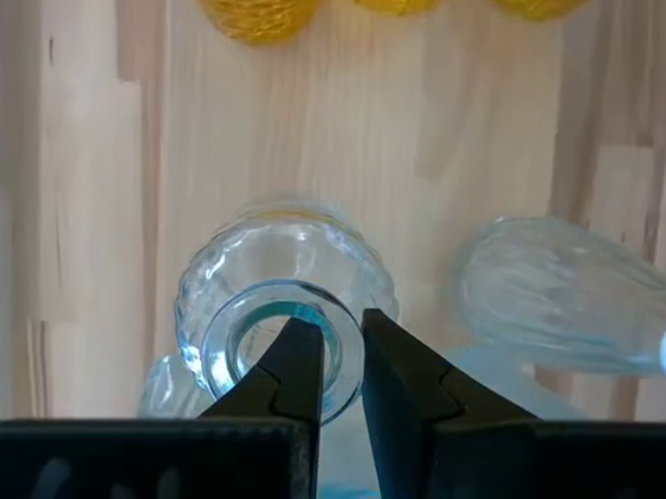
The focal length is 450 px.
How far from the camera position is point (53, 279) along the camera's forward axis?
257mm

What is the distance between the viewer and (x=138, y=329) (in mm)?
265

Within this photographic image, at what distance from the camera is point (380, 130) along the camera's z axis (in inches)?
8.93

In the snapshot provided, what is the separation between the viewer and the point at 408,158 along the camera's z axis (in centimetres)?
22.9

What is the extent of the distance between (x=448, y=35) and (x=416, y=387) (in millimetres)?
207

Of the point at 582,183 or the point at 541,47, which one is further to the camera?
the point at 582,183

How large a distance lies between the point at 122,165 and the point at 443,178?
0.18m

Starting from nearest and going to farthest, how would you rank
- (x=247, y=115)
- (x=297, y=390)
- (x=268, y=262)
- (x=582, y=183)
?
(x=297, y=390) < (x=268, y=262) < (x=247, y=115) < (x=582, y=183)

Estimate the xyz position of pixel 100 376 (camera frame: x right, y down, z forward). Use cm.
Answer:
(-14.2, 7.8, 26.5)

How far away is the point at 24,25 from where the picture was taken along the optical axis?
0.24 meters

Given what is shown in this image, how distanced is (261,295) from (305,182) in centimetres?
12.4

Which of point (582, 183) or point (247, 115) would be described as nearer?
point (247, 115)

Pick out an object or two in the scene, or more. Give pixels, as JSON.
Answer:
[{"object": "slim clear bottle", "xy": [572, 305]}, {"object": "ribbed clear vase", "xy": [280, 312]}]

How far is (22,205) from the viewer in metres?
0.25

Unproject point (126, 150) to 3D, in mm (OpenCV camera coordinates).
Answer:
(-121, -58, 256)

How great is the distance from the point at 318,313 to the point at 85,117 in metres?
0.23

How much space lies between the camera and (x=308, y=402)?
0.208 ft

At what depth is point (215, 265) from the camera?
0.12 metres
